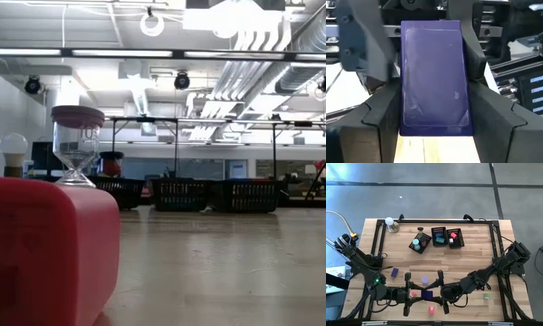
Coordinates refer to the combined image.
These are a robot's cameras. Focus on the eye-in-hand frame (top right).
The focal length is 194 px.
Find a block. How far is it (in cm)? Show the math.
Location: (435, 79)
Edges: (435, 21), (435, 135)
Size in pixels = 135 - 21 = 114 px
Physical size ≈ 6.0 cm
Distance = focal length * physical size / size in pixels = 194 * 6.0 / 114 = 10.2 cm
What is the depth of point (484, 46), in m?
0.198
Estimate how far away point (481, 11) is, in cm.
16.7
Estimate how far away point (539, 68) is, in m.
0.641
